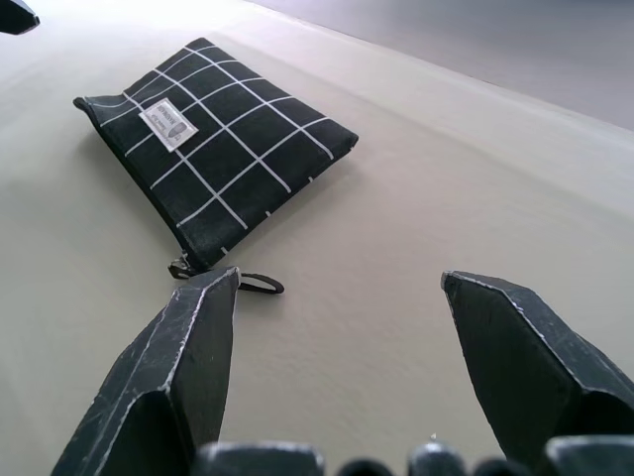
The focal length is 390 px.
Given the spot at (174, 398) and the spot at (300, 251), return the one closer to the camera. Return JSON.
Answer:
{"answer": "spot at (174, 398)"}
What's the camera depth reading for the spot at (189, 307)? In inches, please. Return JSON.
Answer:
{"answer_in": 2.8}
distance camera the spot at (291, 222)
In inches, please. Return JSON.
Answer:
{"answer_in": 9.5}
How far away from the viewer does the spot at (249, 137) sit? In inches, please. Return JSON.
Answer:
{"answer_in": 10.4}
How much extra distance from the camera does the spot at (336, 105) have compared with the spot at (237, 218)? In inches, please. Return JSON.
Answer:
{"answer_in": 2.2}
how far apart the spot at (291, 222) and the spot at (336, 105)
In inches, please. Return JSON.
Answer:
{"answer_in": 4.2}
Please compute the straight-line distance between the spot at (189, 307) and the spot at (300, 251). In inches, please. Return JSON.
Answer:
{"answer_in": 6.2}
